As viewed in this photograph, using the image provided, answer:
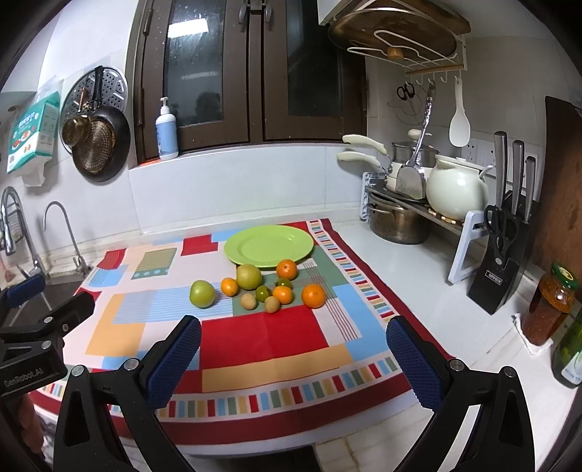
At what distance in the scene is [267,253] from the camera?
0.538 m

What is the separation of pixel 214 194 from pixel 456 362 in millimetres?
643

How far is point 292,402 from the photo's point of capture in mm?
223

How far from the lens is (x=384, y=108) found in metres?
0.580

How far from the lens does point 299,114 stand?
24.23 inches

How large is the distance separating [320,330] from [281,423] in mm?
160

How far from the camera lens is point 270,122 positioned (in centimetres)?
60.0

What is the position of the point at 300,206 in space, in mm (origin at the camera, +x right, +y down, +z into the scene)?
(19, -134, 686)

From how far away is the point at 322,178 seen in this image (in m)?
0.661

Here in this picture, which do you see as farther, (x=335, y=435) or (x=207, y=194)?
(x=207, y=194)

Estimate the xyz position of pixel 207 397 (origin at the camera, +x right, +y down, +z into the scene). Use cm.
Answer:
(-11.0, 18.6, 22.2)

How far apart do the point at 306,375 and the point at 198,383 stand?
14.5cm

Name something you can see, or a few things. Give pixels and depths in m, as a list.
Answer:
- plate (269, 245): 0.575 m

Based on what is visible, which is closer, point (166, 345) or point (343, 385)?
point (166, 345)

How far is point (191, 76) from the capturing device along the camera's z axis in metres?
0.473

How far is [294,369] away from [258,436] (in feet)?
0.349

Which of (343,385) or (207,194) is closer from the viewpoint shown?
(343,385)

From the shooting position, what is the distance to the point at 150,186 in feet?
1.735
